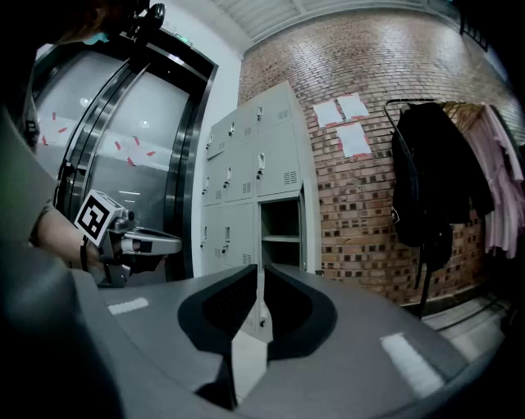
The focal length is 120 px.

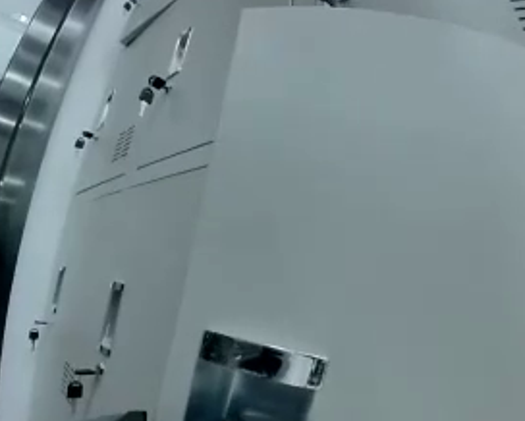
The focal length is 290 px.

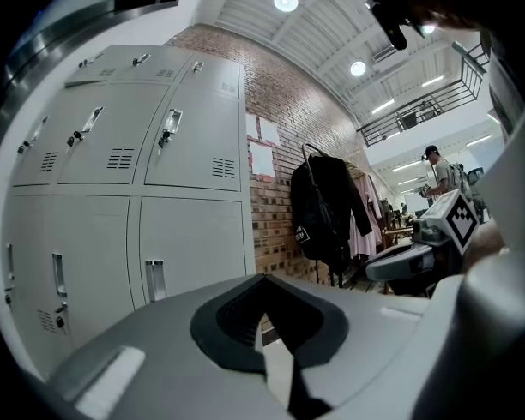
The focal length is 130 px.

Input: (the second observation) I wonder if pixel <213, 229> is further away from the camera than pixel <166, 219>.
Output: nope
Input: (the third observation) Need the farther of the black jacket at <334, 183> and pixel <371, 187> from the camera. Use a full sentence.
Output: Of the black jacket at <334, 183> and pixel <371, 187>, the more distant from the viewpoint is pixel <371, 187>.
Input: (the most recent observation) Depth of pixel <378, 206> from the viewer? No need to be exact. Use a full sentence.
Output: From the lens, pixel <378, 206> is about 1097 mm away.
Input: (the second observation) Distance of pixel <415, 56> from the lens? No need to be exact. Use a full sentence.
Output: Seen from the camera, pixel <415, 56> lies at a depth of 219 mm.
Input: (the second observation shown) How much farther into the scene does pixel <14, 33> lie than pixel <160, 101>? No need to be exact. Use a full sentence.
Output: Seen from the camera, pixel <14, 33> lies further off than pixel <160, 101> by about 239 mm.
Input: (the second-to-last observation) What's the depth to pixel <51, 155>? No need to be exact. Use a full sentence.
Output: Along the camera's viewing axis, pixel <51, 155> is 602 mm out.
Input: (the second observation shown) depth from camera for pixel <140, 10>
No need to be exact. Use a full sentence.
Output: The distance from the camera to pixel <140, 10> is 725 mm.
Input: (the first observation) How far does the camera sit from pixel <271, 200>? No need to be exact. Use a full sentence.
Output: The z-distance from the camera to pixel <271, 200> is 674 mm.
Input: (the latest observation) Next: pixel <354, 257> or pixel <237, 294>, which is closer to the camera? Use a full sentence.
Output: Between pixel <354, 257> and pixel <237, 294>, the lens is nearest to pixel <237, 294>.
